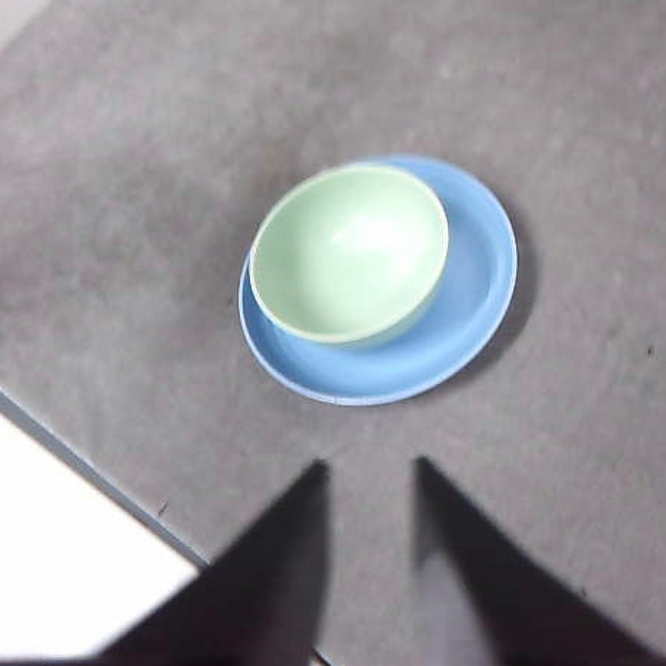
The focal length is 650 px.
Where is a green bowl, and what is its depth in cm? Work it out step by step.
Position in the image: (348, 256)
Edges: (250, 254), (447, 254)
Size in pixels = 447 - 250 = 197 px
Real size ≈ 13.5 cm
Distance = focal length * real size / size in pixels = 650 * 13.5 / 197 = 44.5 cm
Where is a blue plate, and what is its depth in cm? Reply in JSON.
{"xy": [432, 351], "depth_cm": 43.4}
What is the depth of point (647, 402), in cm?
39.1
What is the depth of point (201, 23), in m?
0.676
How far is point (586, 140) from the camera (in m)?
0.490
